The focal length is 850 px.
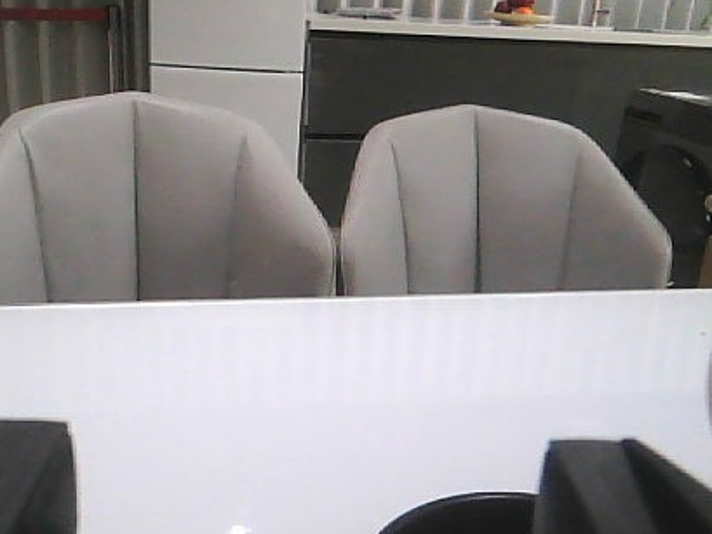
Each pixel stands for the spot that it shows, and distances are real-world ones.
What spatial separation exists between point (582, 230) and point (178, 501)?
86.0 cm

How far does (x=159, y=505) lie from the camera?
55.1cm

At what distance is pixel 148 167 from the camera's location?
1.159m

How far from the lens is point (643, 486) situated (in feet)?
0.318

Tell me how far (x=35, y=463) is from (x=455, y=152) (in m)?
1.216

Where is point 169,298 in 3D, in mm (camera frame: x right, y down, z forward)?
(-259, 43, 1173)

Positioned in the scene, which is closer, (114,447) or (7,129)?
(114,447)

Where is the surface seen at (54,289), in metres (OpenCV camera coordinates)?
(-0.394, 0.030, 1.101)

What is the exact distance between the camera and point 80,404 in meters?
0.672

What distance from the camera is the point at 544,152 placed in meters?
1.291

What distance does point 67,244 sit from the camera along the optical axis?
1.105 m

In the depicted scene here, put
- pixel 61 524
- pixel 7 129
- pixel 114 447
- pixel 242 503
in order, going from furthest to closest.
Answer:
pixel 7 129
pixel 114 447
pixel 242 503
pixel 61 524

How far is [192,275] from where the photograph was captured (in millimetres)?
1166

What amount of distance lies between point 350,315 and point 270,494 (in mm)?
346

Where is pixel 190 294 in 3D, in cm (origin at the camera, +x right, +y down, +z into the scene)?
(-22.9, 3.9, 117.1)

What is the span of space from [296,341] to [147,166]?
1.507ft

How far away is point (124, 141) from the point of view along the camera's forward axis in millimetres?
1151

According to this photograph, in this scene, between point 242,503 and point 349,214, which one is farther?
point 349,214

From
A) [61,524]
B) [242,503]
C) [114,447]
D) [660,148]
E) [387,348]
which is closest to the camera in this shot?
[61,524]

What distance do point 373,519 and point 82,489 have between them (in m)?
0.194

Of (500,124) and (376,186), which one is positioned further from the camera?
(500,124)

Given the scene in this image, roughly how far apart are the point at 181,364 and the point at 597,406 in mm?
364

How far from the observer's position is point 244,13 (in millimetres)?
3169
